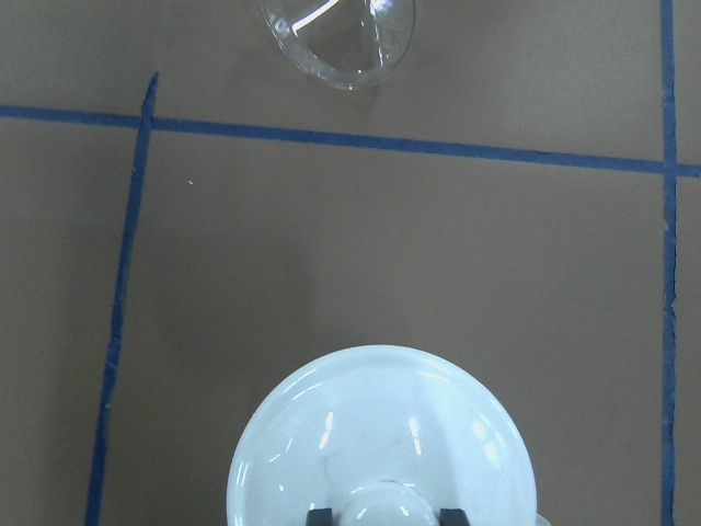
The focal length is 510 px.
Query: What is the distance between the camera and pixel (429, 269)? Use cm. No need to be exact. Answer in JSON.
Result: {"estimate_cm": 37}
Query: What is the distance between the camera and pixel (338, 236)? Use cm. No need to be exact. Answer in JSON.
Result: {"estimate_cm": 37}
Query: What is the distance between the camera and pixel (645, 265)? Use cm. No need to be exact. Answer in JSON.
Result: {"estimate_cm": 37}
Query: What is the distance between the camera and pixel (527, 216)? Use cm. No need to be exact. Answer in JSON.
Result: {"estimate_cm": 38}
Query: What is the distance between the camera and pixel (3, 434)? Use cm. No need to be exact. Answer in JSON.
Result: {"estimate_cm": 36}
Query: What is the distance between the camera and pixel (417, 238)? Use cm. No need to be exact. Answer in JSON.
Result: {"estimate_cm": 37}
